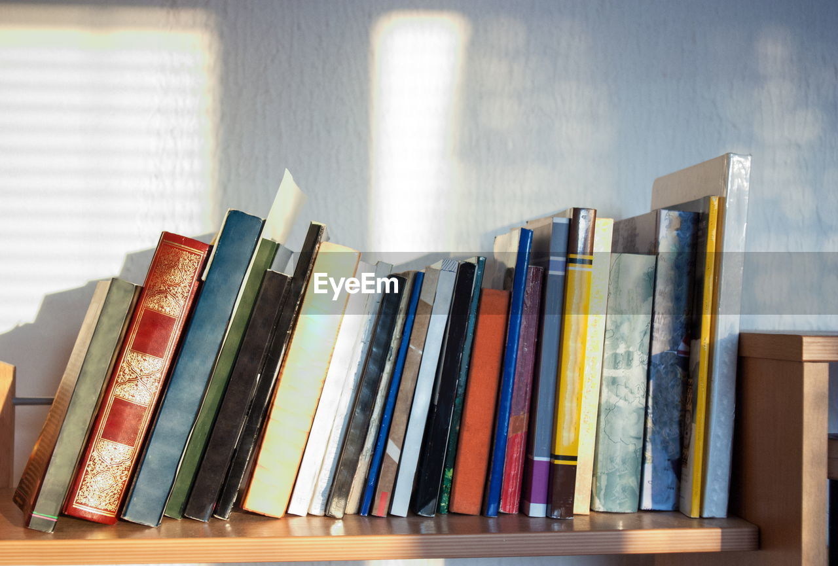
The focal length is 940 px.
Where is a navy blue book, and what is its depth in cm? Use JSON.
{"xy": [192, 368], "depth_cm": 68.7}
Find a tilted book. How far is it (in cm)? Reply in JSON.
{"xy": [725, 304], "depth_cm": 74.3}
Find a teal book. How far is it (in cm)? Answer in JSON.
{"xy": [623, 384], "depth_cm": 74.8}
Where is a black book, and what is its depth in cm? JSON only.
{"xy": [268, 373], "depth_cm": 70.4}
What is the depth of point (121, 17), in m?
0.867
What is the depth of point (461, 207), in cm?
91.0
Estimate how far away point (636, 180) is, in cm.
93.0
